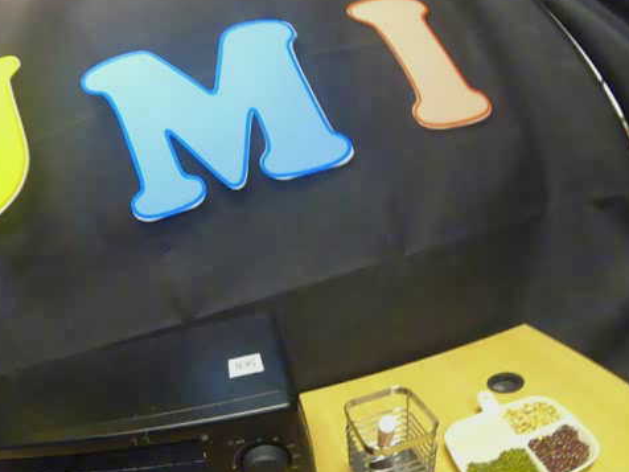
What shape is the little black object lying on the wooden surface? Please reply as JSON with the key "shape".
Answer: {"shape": "round"}
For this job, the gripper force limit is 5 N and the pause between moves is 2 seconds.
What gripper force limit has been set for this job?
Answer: The gripper force limit is set to 5 N.
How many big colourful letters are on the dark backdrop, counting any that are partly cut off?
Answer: Three letters
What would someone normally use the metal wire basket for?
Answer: Holding small items
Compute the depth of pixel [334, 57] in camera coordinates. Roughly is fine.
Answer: 635 mm
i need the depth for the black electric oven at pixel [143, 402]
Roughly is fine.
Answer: 306 mm
